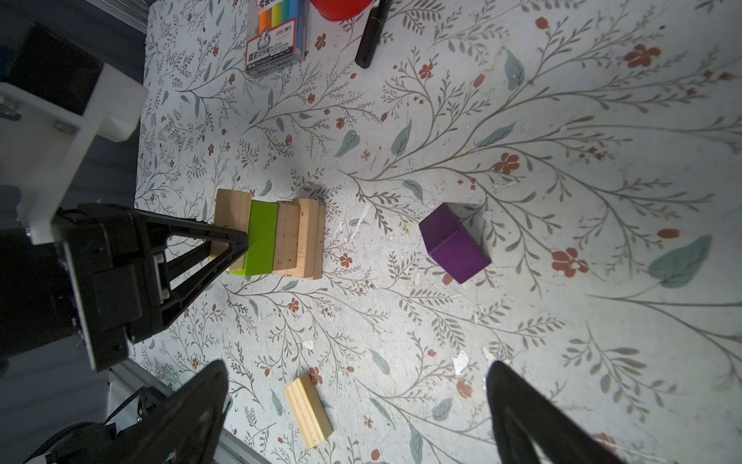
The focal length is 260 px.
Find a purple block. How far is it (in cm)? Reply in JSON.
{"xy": [454, 250], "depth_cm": 19.1}
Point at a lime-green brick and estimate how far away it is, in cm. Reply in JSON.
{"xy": [264, 211], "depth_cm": 22.6}
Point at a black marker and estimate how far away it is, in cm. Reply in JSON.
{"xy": [377, 16], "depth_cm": 24.7}
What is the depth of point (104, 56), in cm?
55.4
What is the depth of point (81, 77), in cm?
12.6
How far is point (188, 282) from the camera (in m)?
0.176
